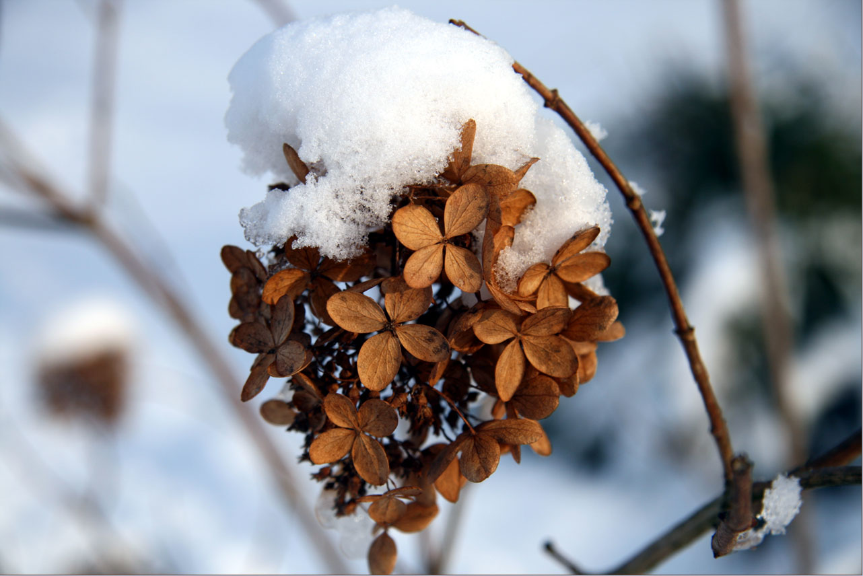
- Of the brown dried petal seen at (511, 430) and the thin twig seen at (657, 254), which has the smaller depth? Tell me briefly.
- Closer: the brown dried petal
- Give me the depth of point (439, 149). Answer in a sentence.
- It's roughly 14.9 cm from the lens.
- How far does the camera sit from point (455, 121)? Answer in a sentence.
- It's 15.4 cm away.
